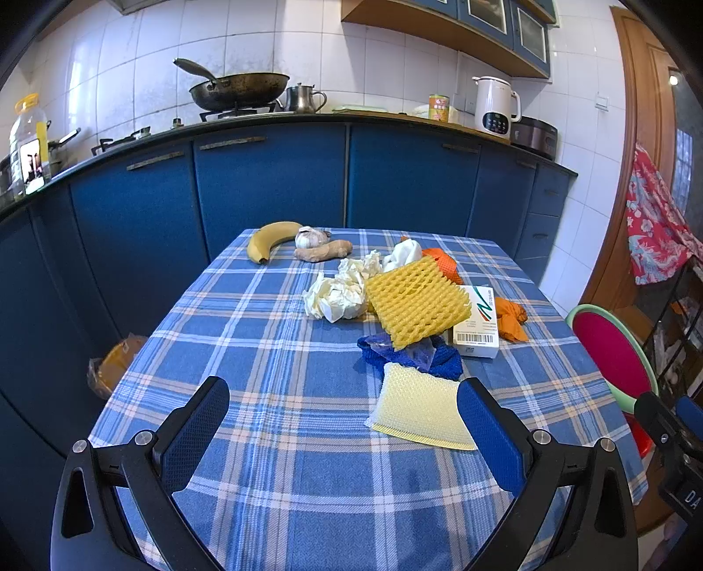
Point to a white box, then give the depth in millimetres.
(x=477, y=321), 261 mm

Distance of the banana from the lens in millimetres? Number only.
440

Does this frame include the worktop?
Yes

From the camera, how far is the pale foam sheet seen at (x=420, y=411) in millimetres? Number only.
182

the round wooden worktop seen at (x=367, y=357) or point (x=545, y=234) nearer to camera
Round wooden worktop not visible

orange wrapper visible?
Yes

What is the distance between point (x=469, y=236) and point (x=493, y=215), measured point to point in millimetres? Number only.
144

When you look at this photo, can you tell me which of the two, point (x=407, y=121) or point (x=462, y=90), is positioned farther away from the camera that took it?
point (x=462, y=90)

